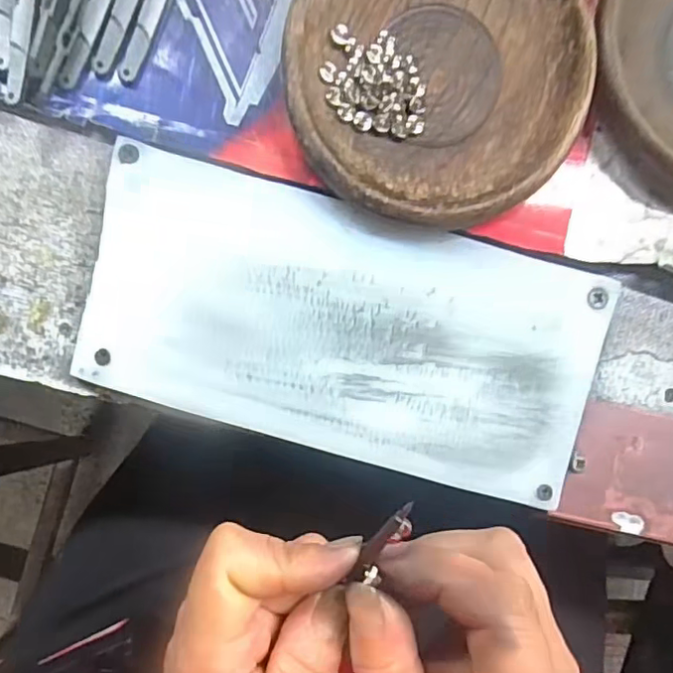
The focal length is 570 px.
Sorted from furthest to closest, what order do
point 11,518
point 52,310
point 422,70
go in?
point 11,518 → point 422,70 → point 52,310

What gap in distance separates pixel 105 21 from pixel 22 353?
0.128 metres

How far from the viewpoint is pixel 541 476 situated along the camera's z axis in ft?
0.744

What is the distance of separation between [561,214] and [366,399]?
0.348 feet

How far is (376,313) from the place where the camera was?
0.756 feet

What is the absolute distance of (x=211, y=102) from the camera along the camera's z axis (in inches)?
9.58

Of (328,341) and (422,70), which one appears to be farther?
(422,70)

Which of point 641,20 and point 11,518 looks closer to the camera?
point 641,20

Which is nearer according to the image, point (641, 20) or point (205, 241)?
point (205, 241)

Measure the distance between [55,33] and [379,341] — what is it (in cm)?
16.1

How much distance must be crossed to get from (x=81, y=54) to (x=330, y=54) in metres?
0.093

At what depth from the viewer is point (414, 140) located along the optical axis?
24.4 cm

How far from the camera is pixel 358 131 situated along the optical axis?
240 mm

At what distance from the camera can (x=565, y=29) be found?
0.825ft

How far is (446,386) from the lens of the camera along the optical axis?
0.752ft

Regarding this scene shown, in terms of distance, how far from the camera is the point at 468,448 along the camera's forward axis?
226 millimetres

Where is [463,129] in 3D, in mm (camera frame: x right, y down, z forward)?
(46, -74, 247)

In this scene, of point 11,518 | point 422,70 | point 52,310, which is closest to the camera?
point 52,310

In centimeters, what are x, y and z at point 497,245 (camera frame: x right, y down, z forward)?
(6.1, -3.1, 24.2)

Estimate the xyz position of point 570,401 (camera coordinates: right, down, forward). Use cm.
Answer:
(9.0, 2.8, 23.4)

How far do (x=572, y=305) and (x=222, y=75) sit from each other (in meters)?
0.162

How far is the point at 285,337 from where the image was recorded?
22.4 centimetres

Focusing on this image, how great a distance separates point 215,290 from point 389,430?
0.086 metres
